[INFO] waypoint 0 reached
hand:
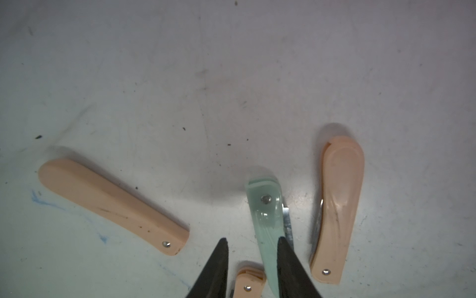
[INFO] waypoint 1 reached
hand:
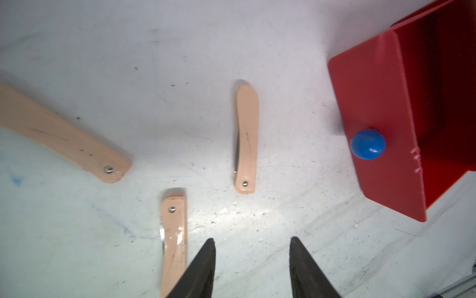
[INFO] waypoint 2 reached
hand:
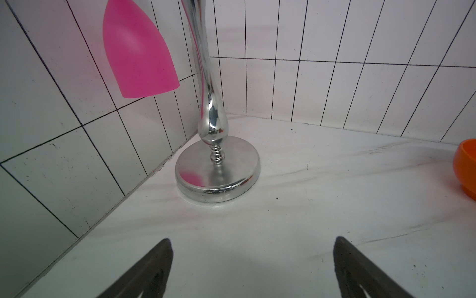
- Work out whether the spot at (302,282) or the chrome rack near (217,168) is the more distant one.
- the chrome rack near (217,168)
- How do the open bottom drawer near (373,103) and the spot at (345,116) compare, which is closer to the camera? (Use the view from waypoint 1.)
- the open bottom drawer near (373,103)
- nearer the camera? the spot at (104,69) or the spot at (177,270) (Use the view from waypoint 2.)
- the spot at (177,270)
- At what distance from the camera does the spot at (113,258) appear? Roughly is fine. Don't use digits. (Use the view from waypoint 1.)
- fourteen centimetres
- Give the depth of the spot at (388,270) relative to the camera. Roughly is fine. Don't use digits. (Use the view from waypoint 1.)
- thirty centimetres
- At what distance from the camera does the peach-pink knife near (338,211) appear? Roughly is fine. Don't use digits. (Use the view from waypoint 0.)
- ten centimetres
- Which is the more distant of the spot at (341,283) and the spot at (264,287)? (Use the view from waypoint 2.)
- the spot at (264,287)
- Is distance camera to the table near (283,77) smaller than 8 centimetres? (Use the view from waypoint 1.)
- no
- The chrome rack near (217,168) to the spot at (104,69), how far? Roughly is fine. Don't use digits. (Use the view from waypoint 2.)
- twenty-two centimetres
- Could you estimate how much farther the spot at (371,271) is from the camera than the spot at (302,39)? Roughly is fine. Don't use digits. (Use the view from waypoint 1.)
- eleven centimetres
